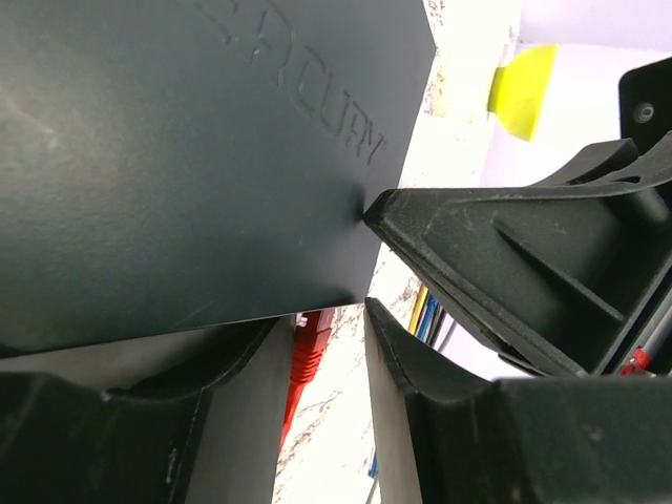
The gap from the gripper tips to the red plug located at (311, 340) is around 12 mm.
